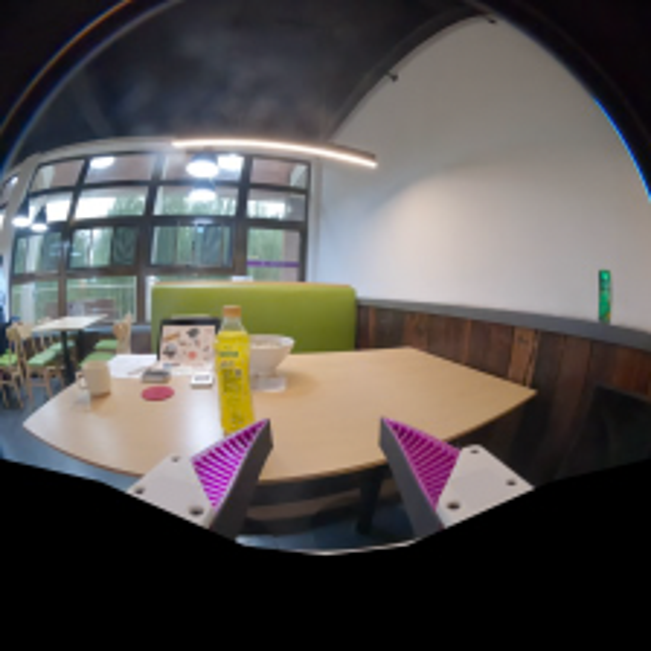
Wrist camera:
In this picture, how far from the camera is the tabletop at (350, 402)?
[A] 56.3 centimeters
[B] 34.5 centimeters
[A] 56.3 centimeters
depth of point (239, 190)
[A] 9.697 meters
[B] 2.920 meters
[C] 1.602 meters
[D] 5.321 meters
[B] 2.920 meters
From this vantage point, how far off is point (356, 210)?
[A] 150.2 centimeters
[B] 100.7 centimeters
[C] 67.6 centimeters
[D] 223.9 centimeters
[D] 223.9 centimeters
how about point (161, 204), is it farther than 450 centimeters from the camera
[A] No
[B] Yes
[A] No
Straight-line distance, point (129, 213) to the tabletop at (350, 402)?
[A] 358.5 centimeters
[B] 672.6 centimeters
[A] 358.5 centimeters
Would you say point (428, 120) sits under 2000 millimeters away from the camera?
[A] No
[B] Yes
[B] Yes
